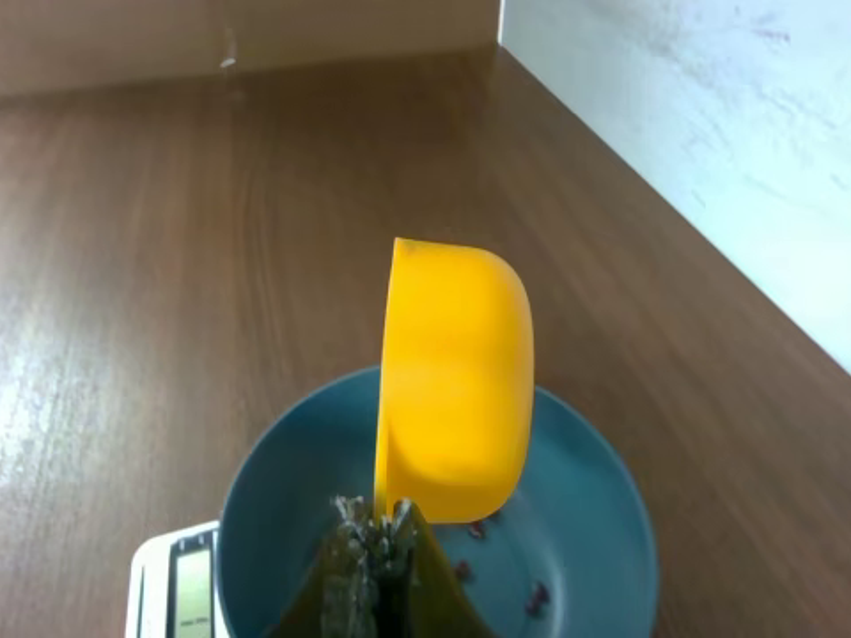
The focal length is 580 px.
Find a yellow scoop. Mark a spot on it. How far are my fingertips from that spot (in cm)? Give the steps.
Where the fingertips would meet: pixel (387, 529), depth ~ 9.5 cm
Yellow scoop: pixel (458, 360), depth ~ 10.9 cm
Forward = object depth - fingertip depth = 10.9 - 9.5 = 1.4 cm
Right of the fingertips ~ 1.3 cm
Down from the fingertips ~ -2.7 cm
Distance = sqrt(forward**2 + right**2 + down**2) = sqrt(1.4**2 + 1.3**2 + (-2.7)**2) = 3.3 cm
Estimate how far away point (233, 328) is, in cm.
45.4
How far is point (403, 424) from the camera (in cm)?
10.7
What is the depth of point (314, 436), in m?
0.28
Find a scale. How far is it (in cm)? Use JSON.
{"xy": [174, 599], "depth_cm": 28.9}
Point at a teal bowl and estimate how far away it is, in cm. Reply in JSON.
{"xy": [568, 534], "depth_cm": 26.2}
